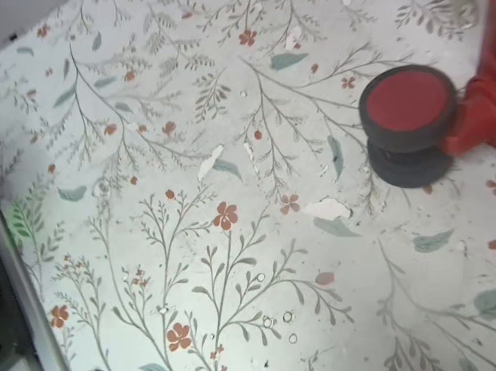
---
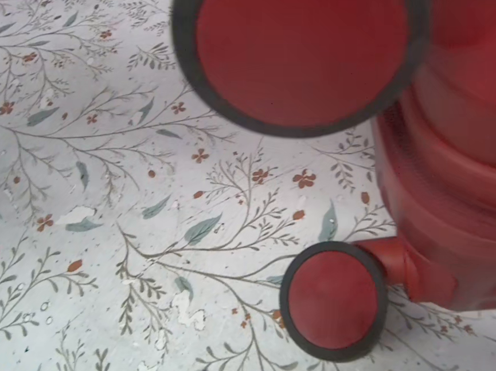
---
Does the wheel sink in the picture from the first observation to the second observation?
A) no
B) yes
B)

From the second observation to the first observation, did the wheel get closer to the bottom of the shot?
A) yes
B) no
B)

